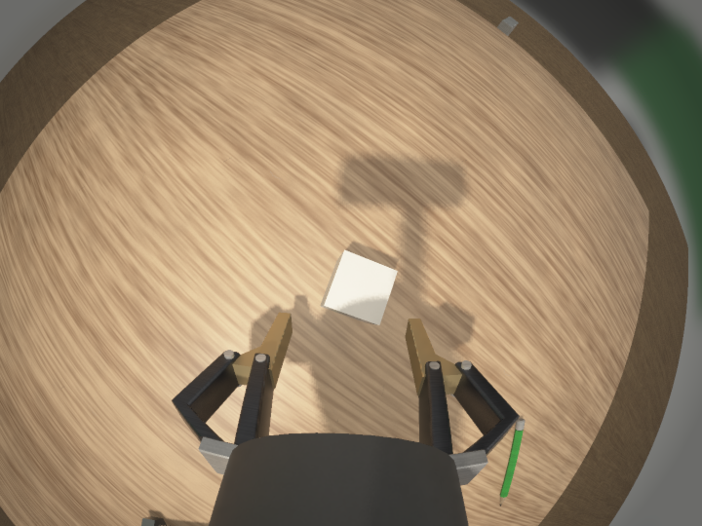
From the viewpoint of this photo, the pencil at (512, 459) is 177 mm away.
The point at (274, 98) lies at a distance from the cube at (359, 288) of about 173 mm.
The distance between the lens and the cube at (359, 288) is 152 mm.
The photo places the point at (274, 98) at a depth of 199 mm.
